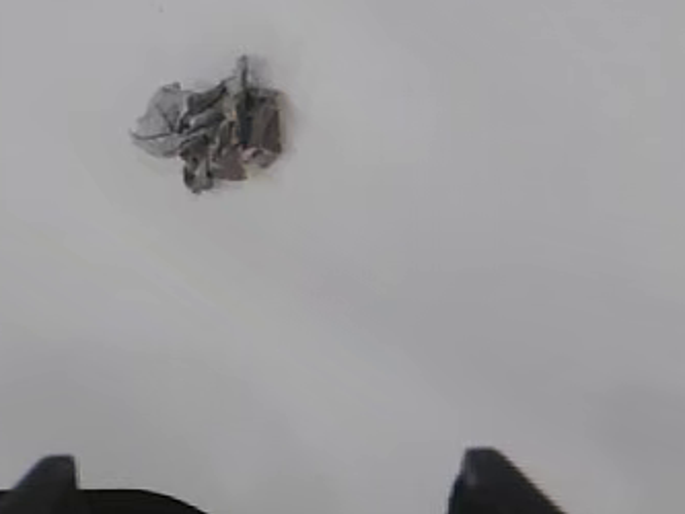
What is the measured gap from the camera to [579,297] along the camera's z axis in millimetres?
297

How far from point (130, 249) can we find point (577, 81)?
142 mm

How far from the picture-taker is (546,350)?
0.987ft

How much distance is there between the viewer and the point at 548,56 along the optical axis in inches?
11.25

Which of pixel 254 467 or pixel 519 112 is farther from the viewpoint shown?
pixel 254 467

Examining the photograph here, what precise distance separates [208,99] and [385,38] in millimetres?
54

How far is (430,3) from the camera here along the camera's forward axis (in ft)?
0.94

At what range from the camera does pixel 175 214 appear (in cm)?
31.0

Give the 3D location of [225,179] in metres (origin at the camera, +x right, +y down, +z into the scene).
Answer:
(-0.036, -0.024, 0.305)

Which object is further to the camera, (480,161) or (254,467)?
(254,467)

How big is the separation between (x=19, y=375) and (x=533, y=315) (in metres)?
0.17

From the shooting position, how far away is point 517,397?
30.5cm

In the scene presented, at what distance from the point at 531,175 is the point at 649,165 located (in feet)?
0.10

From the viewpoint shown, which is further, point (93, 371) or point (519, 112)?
point (93, 371)

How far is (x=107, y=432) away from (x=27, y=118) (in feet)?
0.34

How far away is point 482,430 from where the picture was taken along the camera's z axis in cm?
30.8

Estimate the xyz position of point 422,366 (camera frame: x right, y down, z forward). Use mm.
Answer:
(24, 33, 307)

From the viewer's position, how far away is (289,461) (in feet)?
1.05

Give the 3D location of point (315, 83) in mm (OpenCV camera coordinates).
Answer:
(-8, -51, 296)

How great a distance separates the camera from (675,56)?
0.922 feet
